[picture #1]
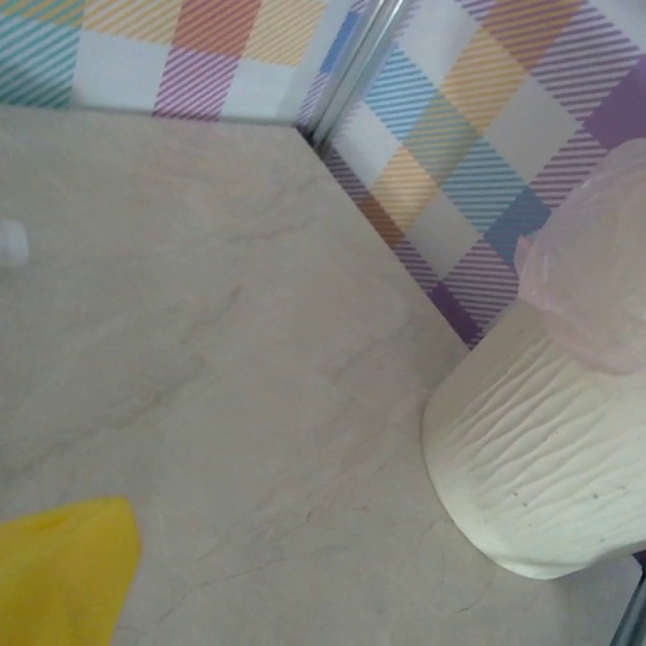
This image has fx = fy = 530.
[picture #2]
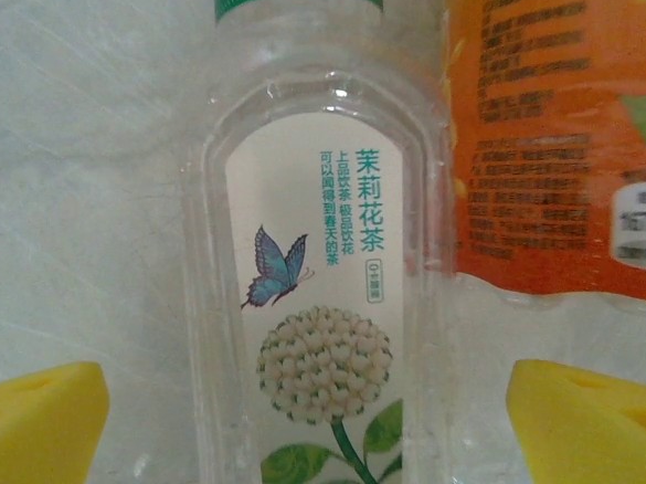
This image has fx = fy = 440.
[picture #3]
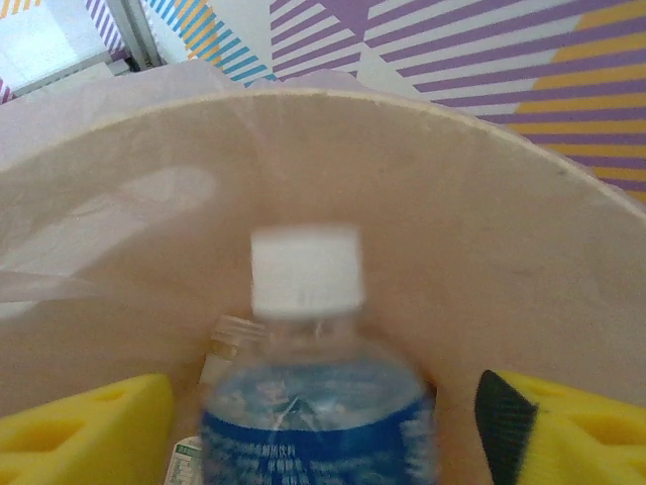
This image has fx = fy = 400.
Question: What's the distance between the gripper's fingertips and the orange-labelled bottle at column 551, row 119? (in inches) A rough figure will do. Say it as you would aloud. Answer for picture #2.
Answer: three inches

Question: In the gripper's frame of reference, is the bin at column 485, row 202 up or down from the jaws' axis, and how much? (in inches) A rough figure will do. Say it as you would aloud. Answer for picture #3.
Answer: one inch up

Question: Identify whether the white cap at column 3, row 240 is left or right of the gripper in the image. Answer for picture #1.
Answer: left

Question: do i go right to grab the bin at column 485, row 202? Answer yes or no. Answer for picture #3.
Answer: yes

